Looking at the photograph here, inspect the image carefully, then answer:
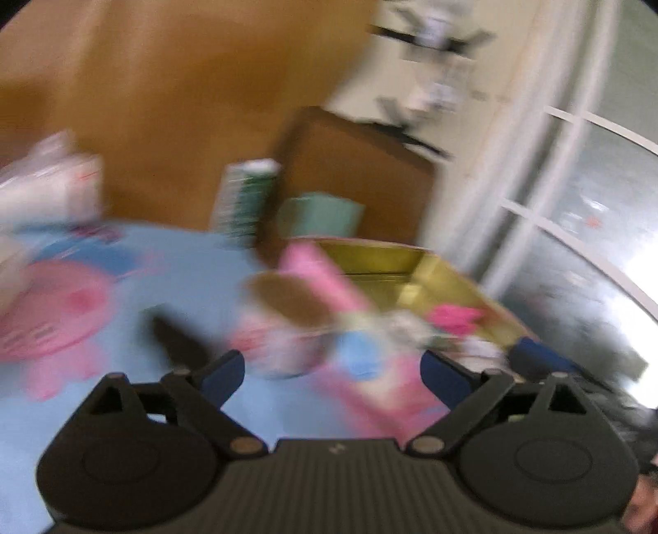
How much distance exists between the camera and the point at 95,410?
6.2cm

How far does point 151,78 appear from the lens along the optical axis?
293 mm

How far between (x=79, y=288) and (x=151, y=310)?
7.9 centimetres

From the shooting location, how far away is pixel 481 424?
0.067 metres

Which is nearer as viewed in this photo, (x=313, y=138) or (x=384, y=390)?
(x=384, y=390)

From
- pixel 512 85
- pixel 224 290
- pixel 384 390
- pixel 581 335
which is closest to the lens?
pixel 384 390

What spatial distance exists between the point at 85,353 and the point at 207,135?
1.140 ft

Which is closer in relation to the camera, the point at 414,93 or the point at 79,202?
the point at 79,202

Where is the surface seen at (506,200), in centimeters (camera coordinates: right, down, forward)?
(40.2, -19.3, 62.8)

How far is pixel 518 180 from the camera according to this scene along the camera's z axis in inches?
23.76

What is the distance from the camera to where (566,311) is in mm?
468

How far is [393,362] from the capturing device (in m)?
0.237

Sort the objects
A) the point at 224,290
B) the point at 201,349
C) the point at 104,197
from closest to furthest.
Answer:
the point at 201,349, the point at 224,290, the point at 104,197

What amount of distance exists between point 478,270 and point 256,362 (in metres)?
0.611

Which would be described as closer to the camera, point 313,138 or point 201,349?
point 201,349

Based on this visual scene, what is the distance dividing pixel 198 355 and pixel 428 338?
22.4 cm

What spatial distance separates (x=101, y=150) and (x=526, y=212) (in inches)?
31.42

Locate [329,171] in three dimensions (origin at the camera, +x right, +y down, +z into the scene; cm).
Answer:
(-1.2, -18.1, 48.2)

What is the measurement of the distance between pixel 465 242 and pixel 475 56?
45.4 centimetres

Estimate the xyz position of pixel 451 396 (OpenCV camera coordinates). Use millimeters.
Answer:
(47, 47, 113)

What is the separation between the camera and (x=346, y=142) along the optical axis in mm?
466

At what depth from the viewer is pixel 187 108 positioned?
1.136 feet

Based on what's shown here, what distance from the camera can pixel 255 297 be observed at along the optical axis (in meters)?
0.234
